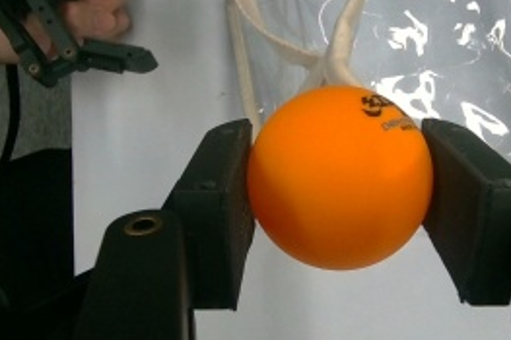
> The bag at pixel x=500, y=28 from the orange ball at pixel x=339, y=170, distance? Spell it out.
Three hundred fourteen millimetres.
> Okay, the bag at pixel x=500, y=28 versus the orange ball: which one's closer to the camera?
The orange ball.
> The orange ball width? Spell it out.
Forty-three millimetres.
